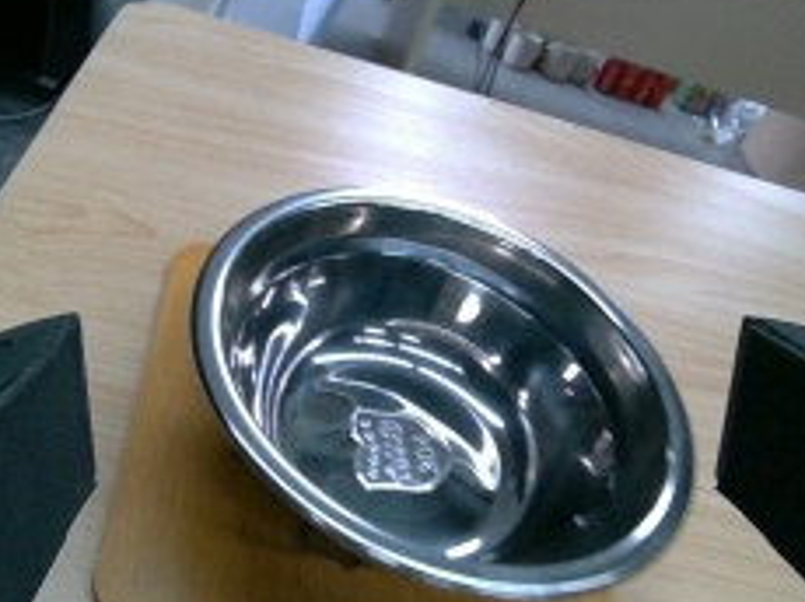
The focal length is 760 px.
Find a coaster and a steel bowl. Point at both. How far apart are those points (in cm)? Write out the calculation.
Coaster: at (218, 575), depth ~ 18.8 cm
Steel bowl: at (439, 386), depth ~ 24.6 cm
Gap in the image plane ~ 7.4 cm
Depth gap = 24.6 - 18.8 = 5.8 cm
Straight-line distance = sqrt(gap in the image plane**2 + depth gap**2) = sqrt(7.4**2 + 5.8**2) = 9.4 cm
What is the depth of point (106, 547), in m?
0.185
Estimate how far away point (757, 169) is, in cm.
217.1
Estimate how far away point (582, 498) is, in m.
0.206
